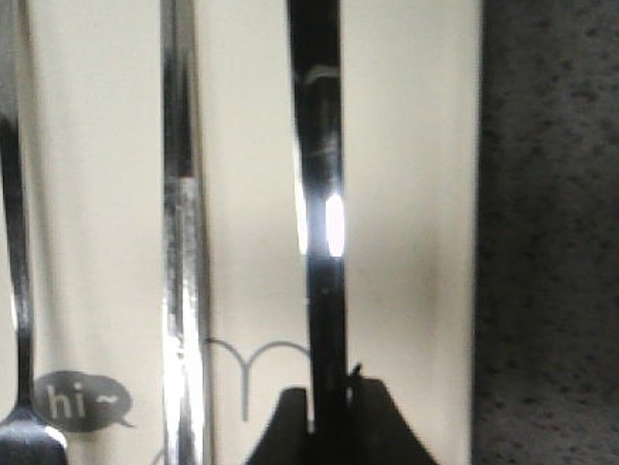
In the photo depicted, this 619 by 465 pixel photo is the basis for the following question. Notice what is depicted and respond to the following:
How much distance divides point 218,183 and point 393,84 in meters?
0.056

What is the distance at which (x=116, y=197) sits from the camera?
0.668 feet

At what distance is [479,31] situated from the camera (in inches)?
7.29

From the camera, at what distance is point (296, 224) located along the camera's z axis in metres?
0.195

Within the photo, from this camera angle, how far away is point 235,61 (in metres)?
0.196

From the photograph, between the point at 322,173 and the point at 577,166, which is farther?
the point at 577,166

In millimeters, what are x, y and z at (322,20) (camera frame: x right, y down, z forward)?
(1, -24, 78)

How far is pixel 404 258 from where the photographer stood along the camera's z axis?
0.190 meters

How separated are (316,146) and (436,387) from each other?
0.119 meters

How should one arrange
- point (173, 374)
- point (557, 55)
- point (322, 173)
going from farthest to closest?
1. point (173, 374)
2. point (557, 55)
3. point (322, 173)

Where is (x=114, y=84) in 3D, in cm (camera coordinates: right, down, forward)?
(-5.6, -4.2, 20.2)

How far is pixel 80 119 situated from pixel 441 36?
0.343 feet

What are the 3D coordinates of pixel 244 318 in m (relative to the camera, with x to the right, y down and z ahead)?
(-0.019, 0.025, 0.199)

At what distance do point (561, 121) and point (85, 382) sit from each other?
0.153 m

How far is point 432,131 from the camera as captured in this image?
0.613 ft

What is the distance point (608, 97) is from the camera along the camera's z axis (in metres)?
0.181

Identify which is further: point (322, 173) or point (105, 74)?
point (105, 74)

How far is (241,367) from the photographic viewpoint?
0.657ft

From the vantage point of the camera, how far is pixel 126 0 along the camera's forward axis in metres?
0.200

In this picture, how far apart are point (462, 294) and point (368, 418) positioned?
0.094 metres

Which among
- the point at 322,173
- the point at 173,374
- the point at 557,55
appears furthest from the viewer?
the point at 173,374
